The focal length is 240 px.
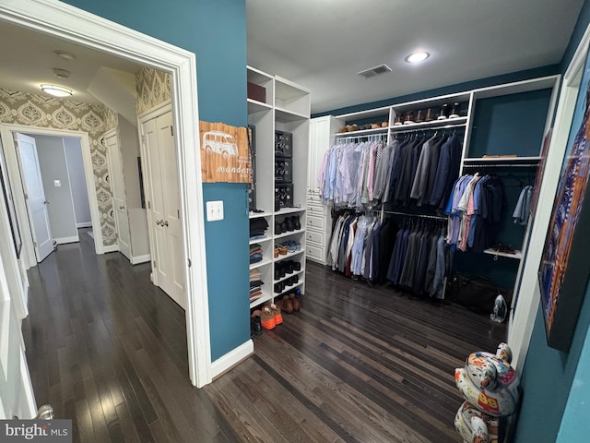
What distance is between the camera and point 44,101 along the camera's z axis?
11.6ft

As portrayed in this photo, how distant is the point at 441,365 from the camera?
6.24 feet

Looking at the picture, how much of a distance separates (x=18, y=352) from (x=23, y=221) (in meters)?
4.25

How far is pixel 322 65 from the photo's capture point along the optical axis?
2.45m

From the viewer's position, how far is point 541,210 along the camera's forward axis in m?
1.61

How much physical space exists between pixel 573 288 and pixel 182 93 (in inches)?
70.4

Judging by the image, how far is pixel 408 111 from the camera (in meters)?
3.08

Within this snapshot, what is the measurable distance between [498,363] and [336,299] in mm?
1825

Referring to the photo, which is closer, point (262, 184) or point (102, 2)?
point (102, 2)

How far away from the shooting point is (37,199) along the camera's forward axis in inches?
160

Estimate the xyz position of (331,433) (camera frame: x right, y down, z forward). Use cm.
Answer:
(21, 122, 138)

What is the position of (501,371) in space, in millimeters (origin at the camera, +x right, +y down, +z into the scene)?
(964, 701, 1119)

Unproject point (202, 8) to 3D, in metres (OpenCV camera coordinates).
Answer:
(-0.53, -1.21, 1.36)

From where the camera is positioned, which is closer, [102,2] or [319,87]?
[102,2]

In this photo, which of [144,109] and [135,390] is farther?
[144,109]

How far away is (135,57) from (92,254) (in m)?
4.42

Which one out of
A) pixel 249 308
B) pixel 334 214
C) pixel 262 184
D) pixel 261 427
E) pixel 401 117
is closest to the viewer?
pixel 261 427

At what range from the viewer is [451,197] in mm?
2572

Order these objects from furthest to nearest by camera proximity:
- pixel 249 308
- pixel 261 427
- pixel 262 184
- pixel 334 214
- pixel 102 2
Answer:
pixel 334 214 > pixel 262 184 > pixel 249 308 > pixel 261 427 > pixel 102 2

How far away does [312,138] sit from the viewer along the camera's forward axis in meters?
3.77

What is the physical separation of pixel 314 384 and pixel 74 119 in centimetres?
504

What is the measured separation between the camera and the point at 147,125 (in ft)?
8.93

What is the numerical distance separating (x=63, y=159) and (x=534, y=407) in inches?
291
